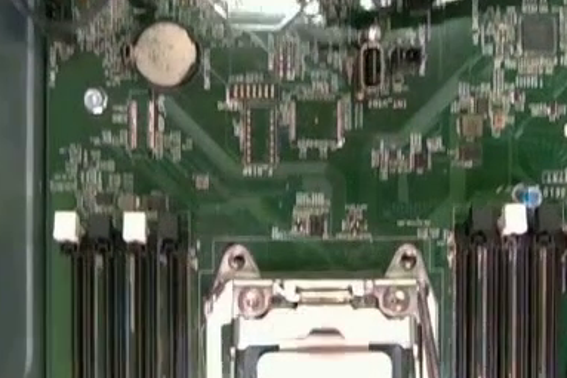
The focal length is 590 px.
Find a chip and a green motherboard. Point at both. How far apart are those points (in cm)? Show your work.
Chip: pixel (539, 27), depth ≈ 19.7 cm
Green motherboard: pixel (561, 143), depth ≈ 19.8 cm
Offset across the image ≈ 4.0 cm
Depth offset = 19.8 - 19.7 = 0.1 cm
Total distance = √(offset across the image² + depth offset²) = √(4.0² + 0.1²) = 4.0 cm
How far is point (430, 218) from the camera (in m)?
0.196
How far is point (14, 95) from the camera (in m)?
0.178
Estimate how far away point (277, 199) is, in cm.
19.5
